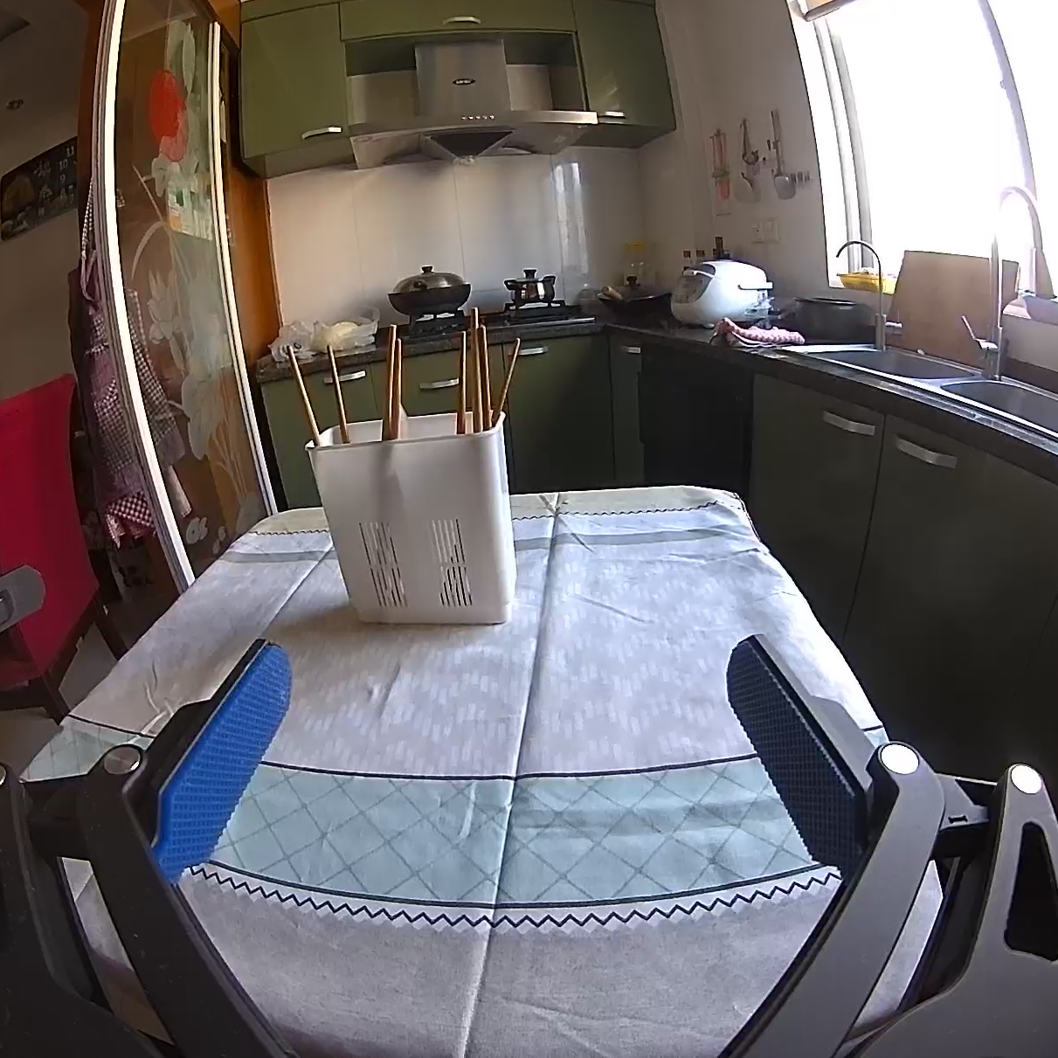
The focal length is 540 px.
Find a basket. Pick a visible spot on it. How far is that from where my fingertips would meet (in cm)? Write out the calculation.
Where the fingertips would meet: pixel (507, 647), depth ≈ 12.9 cm
Basket: pixel (418, 511), depth ≈ 38.4 cm
Ahead = object depth - fingertip depth = 38.4 - 12.9 = 25.5 cm
Right of the fingertips ≈ -6.2 cm
Down from the fingertips ≈ -2.8 cm
Straight-line distance = √(ahead² + right² + down²) = √(25.5² + (-6.2)² + (-2.8)²) = 26.4 cm
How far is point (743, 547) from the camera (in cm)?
48.2
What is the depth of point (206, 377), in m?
1.318
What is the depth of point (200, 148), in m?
1.206
